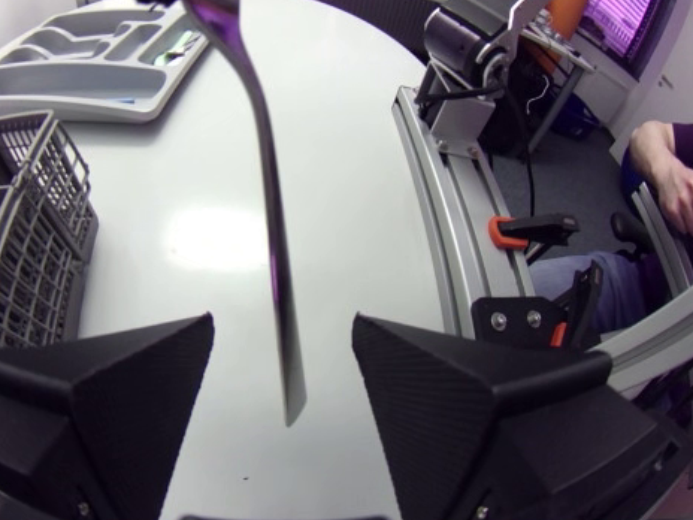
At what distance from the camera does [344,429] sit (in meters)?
0.212

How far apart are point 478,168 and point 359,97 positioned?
182mm

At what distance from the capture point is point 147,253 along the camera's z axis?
23.4cm

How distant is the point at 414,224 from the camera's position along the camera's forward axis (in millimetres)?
315

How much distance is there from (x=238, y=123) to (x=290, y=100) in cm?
7.7

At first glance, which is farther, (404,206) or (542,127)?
(542,127)

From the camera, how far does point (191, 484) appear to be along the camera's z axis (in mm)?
166

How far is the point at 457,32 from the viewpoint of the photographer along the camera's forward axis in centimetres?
24.4

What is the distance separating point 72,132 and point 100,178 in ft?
0.334

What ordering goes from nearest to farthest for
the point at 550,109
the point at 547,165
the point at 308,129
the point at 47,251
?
1. the point at 47,251
2. the point at 308,129
3. the point at 550,109
4. the point at 547,165

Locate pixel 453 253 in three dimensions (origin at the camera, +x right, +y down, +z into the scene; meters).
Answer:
(0.087, -0.004, 0.265)

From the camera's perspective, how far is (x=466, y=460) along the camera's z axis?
49mm

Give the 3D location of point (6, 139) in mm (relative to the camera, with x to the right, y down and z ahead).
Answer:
(-248, -87, 143)

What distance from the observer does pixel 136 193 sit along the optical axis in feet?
0.839

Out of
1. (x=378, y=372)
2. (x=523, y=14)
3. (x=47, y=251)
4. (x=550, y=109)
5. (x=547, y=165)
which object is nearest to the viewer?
(x=378, y=372)

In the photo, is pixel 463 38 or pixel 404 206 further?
pixel 404 206

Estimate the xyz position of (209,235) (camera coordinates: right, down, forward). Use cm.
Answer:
(-11.0, -1.9, 25.6)

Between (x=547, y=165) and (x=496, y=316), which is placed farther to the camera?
(x=547, y=165)

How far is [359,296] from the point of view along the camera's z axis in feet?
0.865

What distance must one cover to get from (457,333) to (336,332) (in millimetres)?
94

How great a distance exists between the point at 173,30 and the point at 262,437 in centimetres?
52.9

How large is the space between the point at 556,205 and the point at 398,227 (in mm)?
1797

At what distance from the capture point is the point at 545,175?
1765 mm
